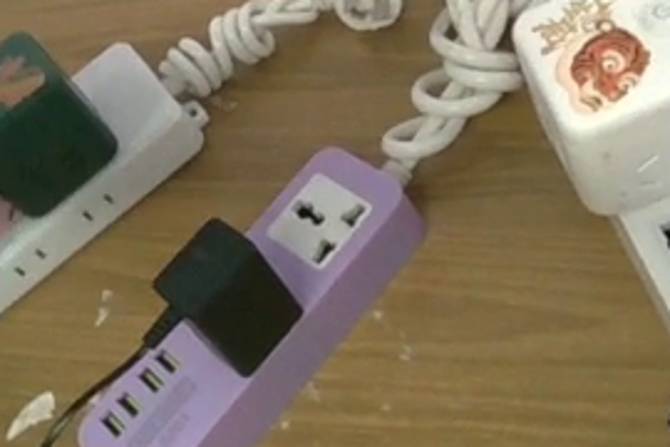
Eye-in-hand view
Operator: Would the black plug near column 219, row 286 turn out narrow enough for fingers spreading to 5 cm? (yes/no)
Robot: yes
Operator: what sideways direction should the white power strip move in to be centred in the image horizontally?
Robot: right
